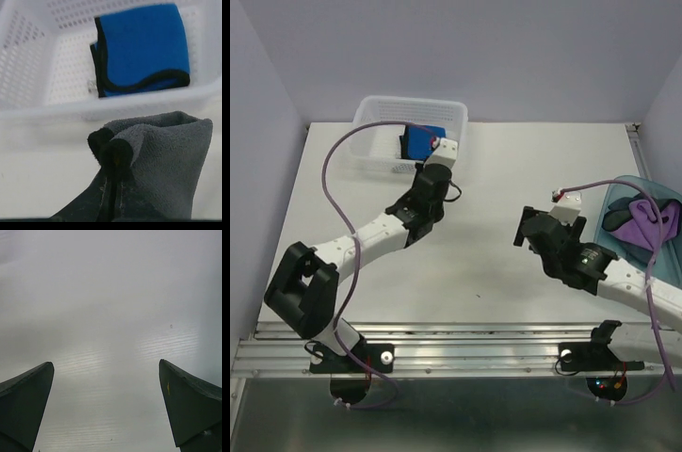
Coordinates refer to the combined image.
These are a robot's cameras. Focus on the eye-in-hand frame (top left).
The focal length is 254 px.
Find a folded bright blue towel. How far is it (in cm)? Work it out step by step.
Pixel: (140, 48)
Edge pixels: (92, 55), (187, 43)
Apparent size = √((187 − 92)² + (55 − 43)²) = 96 px
Real size ≈ 15.3 cm
Depth = focal length × real size / apparent size = 254 × 15.3 / 96 = 40.5 cm
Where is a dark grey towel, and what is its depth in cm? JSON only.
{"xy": [167, 169], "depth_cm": 14.8}
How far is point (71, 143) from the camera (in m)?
0.398
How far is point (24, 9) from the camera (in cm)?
43.8
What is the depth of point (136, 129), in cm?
12.8
